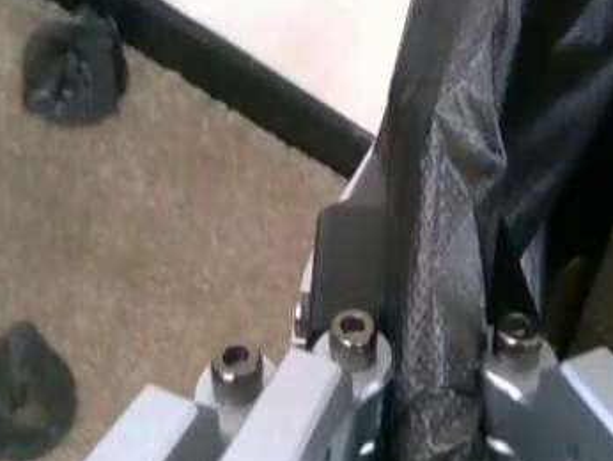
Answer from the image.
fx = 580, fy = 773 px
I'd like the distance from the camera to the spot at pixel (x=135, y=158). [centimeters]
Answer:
Looks like 43.9 centimeters.
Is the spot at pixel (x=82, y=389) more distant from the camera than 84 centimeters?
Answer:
no
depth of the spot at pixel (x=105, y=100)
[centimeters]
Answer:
Around 43.3 centimeters.
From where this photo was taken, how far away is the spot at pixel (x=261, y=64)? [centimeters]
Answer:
Close to 46.9 centimeters.
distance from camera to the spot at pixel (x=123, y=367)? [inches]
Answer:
Somewhere near 15.8 inches.
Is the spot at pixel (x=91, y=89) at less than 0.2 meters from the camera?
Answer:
no
